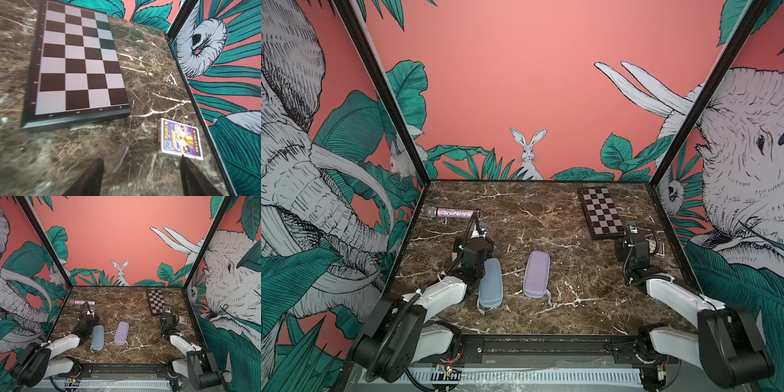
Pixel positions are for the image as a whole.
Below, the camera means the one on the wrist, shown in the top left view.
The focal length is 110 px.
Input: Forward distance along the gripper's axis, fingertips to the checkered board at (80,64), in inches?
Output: approx. 5.3 inches
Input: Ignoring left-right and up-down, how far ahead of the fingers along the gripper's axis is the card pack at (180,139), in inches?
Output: approx. 3.8 inches
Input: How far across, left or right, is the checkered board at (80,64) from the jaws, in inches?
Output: 4.2 inches left
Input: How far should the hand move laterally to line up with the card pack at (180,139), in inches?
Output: 3.0 inches right
